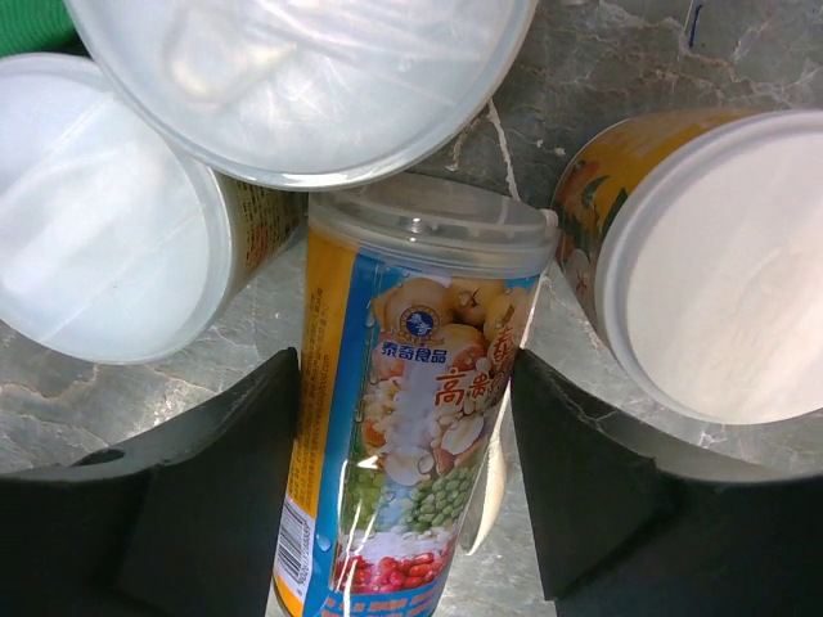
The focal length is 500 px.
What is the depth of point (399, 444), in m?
0.120
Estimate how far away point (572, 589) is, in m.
0.093
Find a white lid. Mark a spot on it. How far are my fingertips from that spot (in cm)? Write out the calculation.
Where the fingertips would meet: pixel (405, 366), depth ≈ 14.9 cm
White lid: pixel (710, 289), depth ≈ 9.9 cm
Forward = object depth - fingertip depth = 9.9 - 14.9 = -5.0 cm
Right of the fingertips ≈ 6.1 cm
Down from the fingertips ≈ -2.1 cm
Straight-line distance = sqrt(forward^2 + right^2 + down^2) = sqrt((-5.0)^2 + 6.1^2 + (-2.1)^2) = 8.2 cm
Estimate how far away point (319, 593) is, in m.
0.139
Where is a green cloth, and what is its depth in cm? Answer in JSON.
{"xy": [32, 25], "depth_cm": 11.5}
